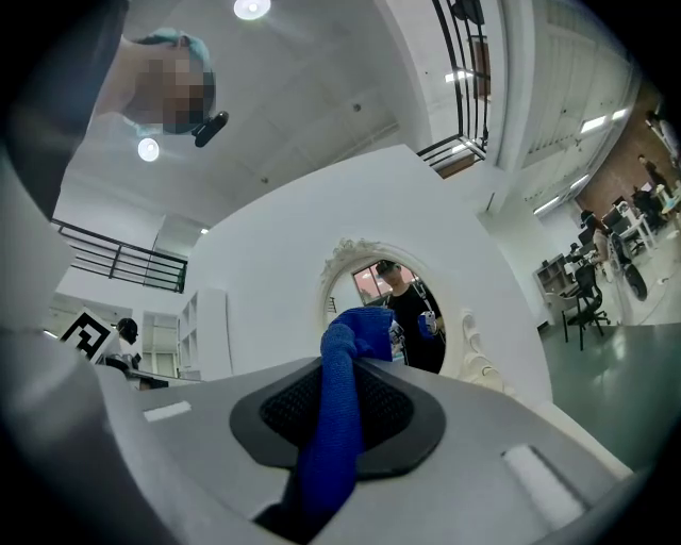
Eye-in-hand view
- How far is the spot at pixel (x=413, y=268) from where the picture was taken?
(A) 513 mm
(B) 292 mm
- (A) 513 mm
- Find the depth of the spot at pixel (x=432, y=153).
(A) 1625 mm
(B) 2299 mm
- (B) 2299 mm
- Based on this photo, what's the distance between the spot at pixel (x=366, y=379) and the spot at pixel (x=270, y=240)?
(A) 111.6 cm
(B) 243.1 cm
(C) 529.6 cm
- (A) 111.6 cm
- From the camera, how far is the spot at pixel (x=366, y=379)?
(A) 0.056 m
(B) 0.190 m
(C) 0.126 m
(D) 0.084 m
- (D) 0.084 m
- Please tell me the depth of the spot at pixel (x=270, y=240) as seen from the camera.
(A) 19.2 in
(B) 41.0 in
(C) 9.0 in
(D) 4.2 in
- (B) 41.0 in
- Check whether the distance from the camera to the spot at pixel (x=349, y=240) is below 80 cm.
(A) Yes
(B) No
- (A) Yes
